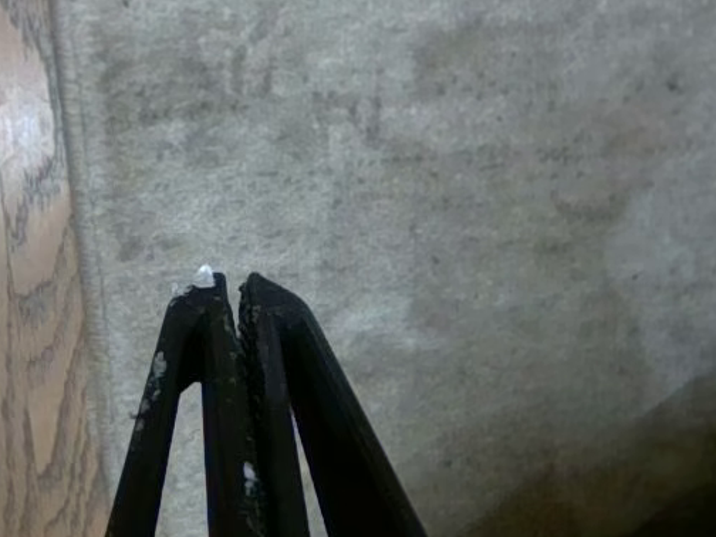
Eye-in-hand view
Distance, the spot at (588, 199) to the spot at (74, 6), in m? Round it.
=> Roughly 0.27 m.
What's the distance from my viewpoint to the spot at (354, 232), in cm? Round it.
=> Roughly 49 cm.
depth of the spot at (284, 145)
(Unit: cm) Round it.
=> Roughly 47 cm.
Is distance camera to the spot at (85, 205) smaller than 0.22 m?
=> No.
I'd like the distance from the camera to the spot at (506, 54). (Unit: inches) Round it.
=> Roughly 19 in.
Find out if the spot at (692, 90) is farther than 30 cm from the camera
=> Yes.
